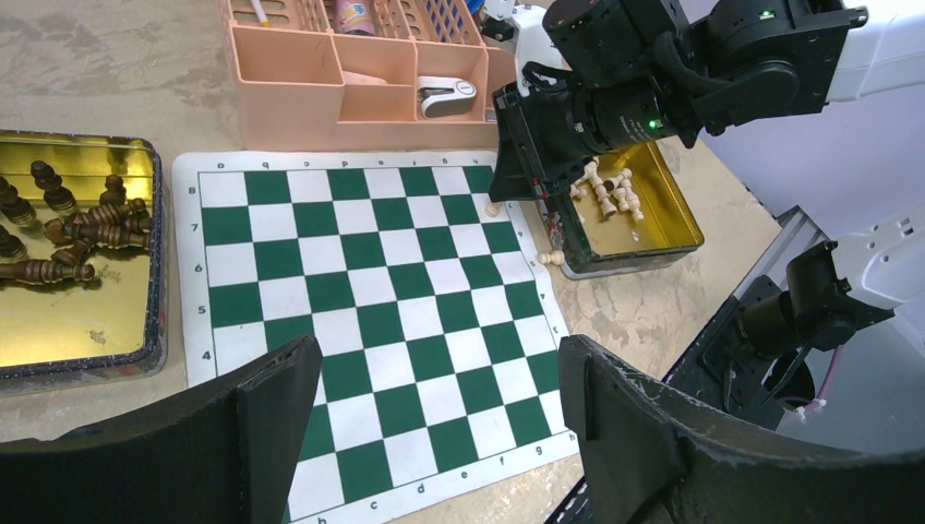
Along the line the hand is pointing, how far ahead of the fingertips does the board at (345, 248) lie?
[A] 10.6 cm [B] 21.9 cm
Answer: [B]
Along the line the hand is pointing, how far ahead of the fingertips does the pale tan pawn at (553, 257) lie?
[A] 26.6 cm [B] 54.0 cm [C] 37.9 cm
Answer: [A]
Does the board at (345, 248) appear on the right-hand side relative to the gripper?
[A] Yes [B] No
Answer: [B]
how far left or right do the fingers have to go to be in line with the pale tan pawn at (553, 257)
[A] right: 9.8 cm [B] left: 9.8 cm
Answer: [A]
